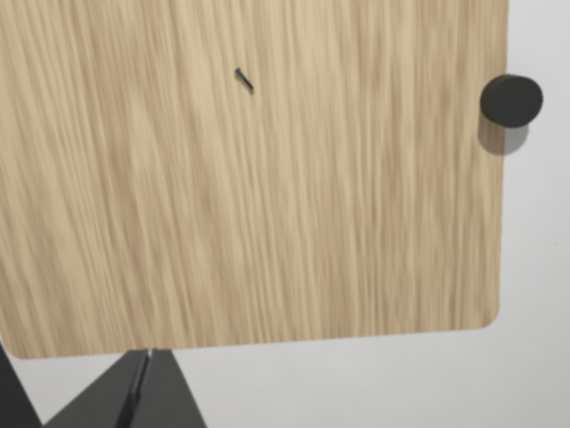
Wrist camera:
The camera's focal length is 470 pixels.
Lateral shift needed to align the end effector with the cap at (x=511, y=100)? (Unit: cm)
20.3cm to the right
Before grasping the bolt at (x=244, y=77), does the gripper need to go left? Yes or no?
no
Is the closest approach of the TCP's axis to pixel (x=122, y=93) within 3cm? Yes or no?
no
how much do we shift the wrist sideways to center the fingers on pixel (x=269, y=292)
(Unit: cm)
4.1cm to the right
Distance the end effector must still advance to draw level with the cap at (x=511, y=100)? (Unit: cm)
22.0cm
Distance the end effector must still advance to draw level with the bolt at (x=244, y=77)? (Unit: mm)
243mm
